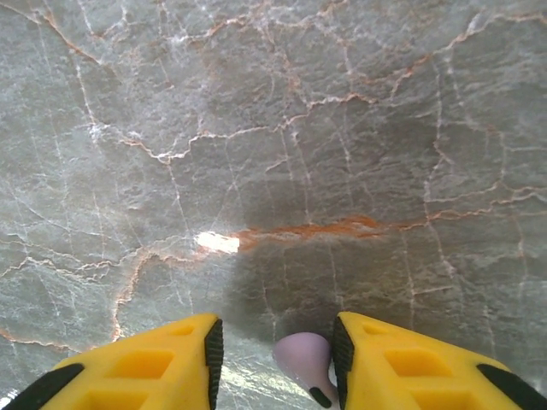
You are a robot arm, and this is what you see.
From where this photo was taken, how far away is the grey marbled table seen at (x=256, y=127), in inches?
3.4 in, roughly.
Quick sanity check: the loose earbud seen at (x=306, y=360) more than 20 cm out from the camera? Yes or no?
no
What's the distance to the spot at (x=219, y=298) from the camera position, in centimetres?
The spot at (x=219, y=298) sits about 10.3 cm away.
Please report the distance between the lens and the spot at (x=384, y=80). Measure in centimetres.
I'd estimate 7.5 cm.
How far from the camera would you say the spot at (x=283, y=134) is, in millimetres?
Around 85 mm.
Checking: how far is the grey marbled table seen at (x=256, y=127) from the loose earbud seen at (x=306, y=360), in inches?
About 2.5 in apart.
